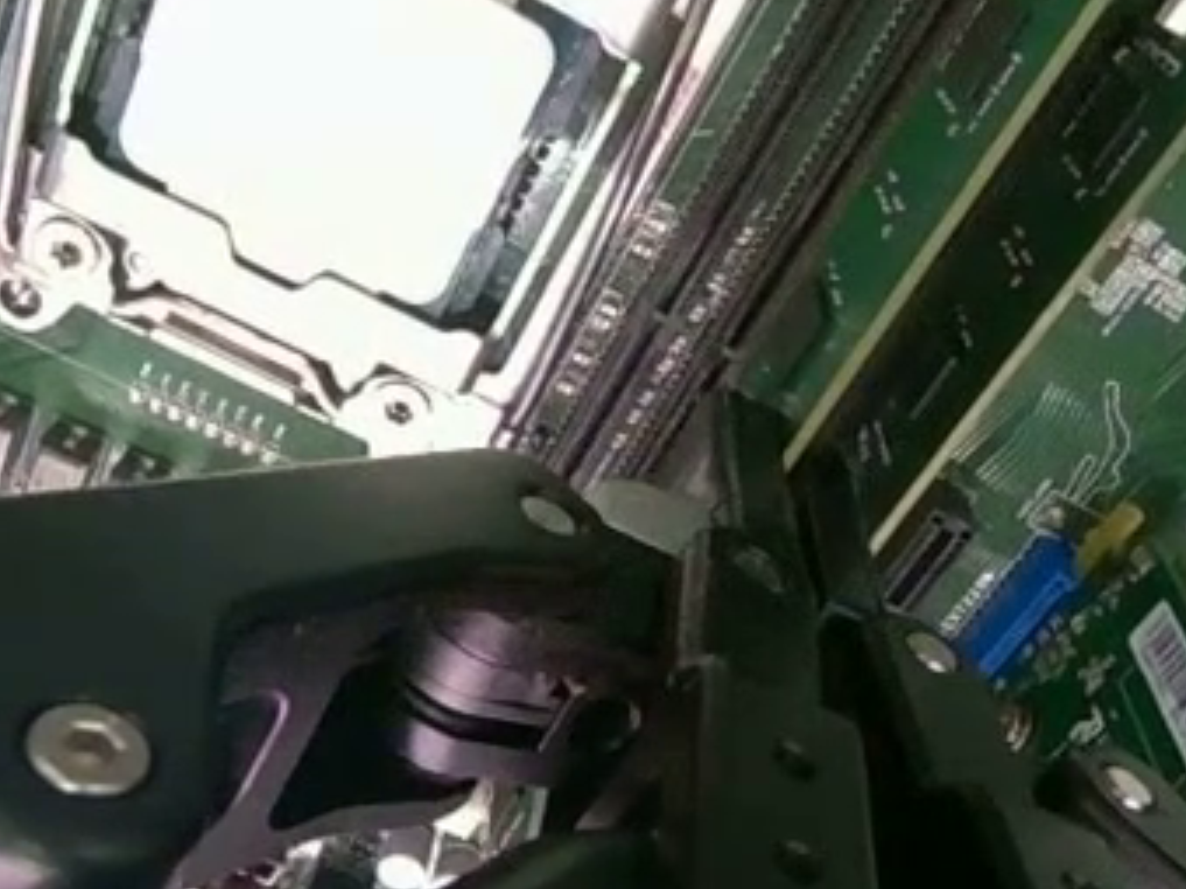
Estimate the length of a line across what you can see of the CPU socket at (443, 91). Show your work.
Real size ≈ 7.8 cm
Endpoints: (22, 12), (678, 136)
Apparent size = √((678 - 22)² + (136 - 12)²) = 668 px
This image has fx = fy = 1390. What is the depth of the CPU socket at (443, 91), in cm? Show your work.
Depth = focal length × real size / apparent size = 1390 × 7.8 / 668 = 16.2 cm
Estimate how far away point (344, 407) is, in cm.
18.8
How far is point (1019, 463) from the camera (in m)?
0.194
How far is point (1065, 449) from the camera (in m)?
0.192
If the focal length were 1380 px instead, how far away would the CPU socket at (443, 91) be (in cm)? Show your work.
Depth = focal length × real size / apparent size = 1380 × 7.8 / 668 = 16.1 cm
